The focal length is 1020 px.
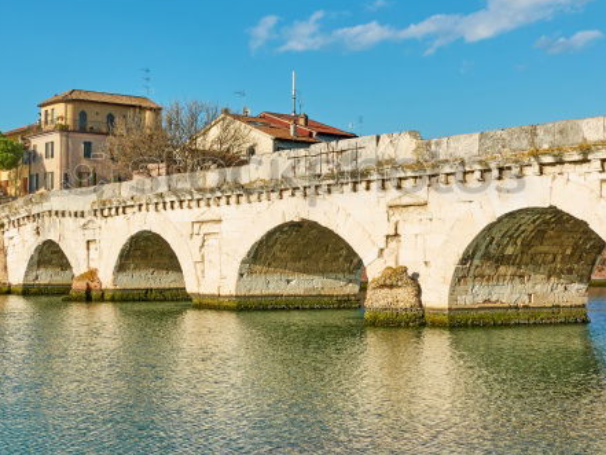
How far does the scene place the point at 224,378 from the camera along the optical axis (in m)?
21.0

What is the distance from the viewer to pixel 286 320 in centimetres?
3393

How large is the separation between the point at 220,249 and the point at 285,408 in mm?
20199

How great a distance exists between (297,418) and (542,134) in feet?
36.9

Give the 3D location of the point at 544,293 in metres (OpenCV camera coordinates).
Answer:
(7.09, 1.93, 30.06)

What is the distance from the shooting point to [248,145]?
7065 cm

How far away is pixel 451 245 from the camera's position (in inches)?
1069

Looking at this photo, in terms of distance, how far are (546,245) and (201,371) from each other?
11186 millimetres

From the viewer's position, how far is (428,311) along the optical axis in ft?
93.6

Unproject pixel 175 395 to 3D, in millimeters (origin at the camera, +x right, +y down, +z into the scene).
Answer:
(-2379, 3113, 19086)

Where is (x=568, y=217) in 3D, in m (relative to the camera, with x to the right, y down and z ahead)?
(6.78, -0.25, 26.12)

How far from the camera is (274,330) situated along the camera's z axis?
30.7 m

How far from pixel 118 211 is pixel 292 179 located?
43.6 ft

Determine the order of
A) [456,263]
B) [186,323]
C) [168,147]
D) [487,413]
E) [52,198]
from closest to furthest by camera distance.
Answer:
[487,413] → [456,263] → [186,323] → [52,198] → [168,147]

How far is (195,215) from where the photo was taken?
38.1 m

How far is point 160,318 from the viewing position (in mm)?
36554

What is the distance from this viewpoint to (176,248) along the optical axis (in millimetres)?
39661

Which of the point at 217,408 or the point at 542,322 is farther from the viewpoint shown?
the point at 542,322

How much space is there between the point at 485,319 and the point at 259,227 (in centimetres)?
933

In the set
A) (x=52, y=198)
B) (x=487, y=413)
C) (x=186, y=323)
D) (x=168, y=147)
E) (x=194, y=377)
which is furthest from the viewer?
(x=168, y=147)

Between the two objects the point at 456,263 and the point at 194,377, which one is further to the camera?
the point at 456,263

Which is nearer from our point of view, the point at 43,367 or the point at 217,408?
the point at 217,408

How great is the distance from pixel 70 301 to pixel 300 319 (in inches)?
619
